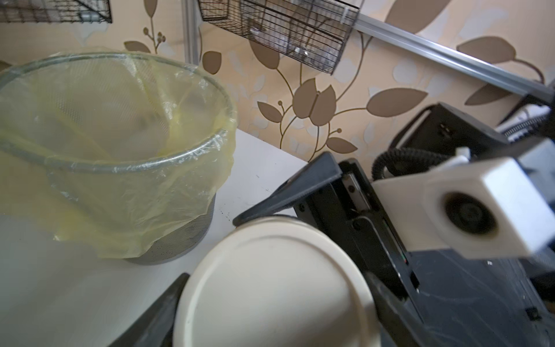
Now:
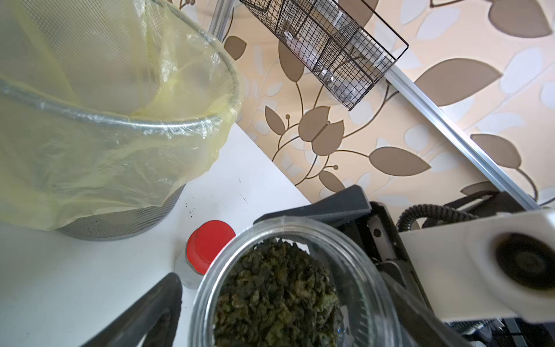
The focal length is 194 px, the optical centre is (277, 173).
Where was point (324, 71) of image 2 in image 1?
[297, 49]
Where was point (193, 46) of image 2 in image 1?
[182, 80]
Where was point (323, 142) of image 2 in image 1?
[320, 113]
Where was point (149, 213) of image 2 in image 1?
[197, 226]
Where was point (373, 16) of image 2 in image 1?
out of view
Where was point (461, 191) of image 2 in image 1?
[466, 103]
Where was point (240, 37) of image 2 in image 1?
[213, 50]
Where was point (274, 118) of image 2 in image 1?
[268, 110]
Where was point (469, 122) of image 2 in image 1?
[451, 36]
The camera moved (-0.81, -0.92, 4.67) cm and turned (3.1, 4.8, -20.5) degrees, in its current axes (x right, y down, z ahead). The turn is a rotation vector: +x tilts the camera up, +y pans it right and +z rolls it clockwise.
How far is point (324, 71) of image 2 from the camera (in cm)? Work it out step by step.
Match in image 1: (297, 49)
Lens distortion: small, but non-square pixels can throw off triangulation
Depth ~ 42.6 cm
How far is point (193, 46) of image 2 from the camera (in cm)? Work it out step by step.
Match in image 1: (182, 80)
Lens distortion: small, but non-square pixels can throw off triangulation
Depth ~ 29.7 cm
